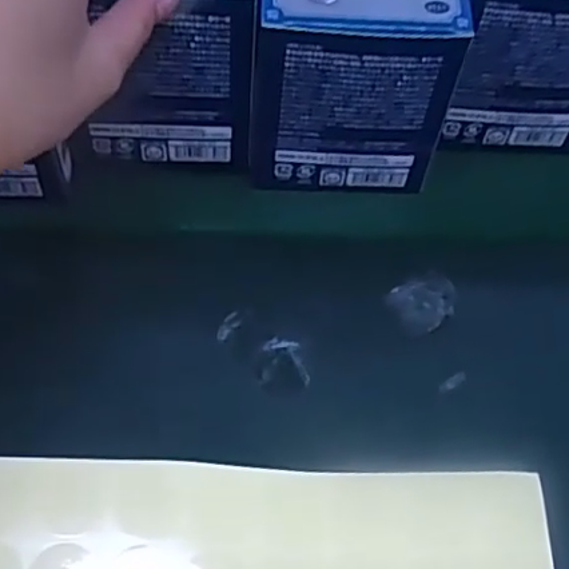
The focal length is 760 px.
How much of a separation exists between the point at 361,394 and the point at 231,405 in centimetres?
5.3

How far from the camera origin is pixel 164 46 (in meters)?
0.31

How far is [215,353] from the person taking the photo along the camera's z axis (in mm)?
313

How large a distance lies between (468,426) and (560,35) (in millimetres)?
169

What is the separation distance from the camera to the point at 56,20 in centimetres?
23.0

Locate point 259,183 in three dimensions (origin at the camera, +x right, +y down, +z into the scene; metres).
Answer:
(-0.012, -0.047, 0.360)

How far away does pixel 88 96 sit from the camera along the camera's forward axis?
0.25m

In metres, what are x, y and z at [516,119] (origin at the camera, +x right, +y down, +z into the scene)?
(0.111, -0.078, 0.370)

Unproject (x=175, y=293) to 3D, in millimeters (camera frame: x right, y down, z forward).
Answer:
(-47, 4, 326)

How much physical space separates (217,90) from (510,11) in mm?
125

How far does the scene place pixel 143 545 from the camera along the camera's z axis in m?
0.27

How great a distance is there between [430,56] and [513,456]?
0.522 feet

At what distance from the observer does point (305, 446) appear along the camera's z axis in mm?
298

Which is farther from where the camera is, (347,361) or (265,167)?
(265,167)

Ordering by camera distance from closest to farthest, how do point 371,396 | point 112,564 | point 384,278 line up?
point 112,564, point 371,396, point 384,278

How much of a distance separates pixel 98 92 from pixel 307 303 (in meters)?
0.12

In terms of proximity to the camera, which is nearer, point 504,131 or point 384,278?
point 384,278

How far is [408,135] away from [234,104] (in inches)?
3.01

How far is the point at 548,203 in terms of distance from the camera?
40.5 centimetres

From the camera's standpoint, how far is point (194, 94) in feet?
1.08

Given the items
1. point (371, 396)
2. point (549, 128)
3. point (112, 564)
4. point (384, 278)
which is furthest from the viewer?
point (549, 128)

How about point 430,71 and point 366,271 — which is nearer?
point 430,71

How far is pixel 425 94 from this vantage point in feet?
1.04
